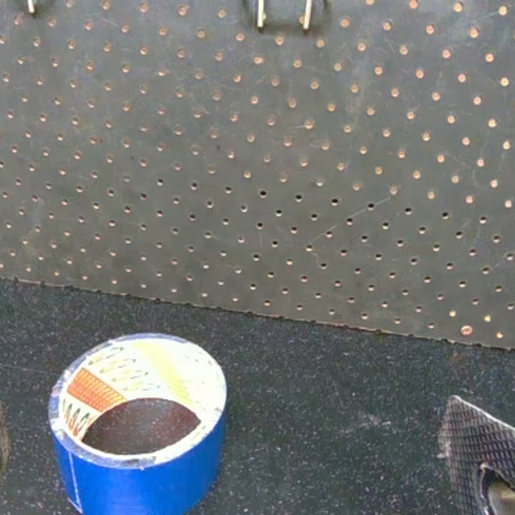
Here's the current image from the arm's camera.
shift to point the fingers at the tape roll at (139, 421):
left by 5.5 cm and down by 14.7 cm
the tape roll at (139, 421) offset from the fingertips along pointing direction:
13.1 cm
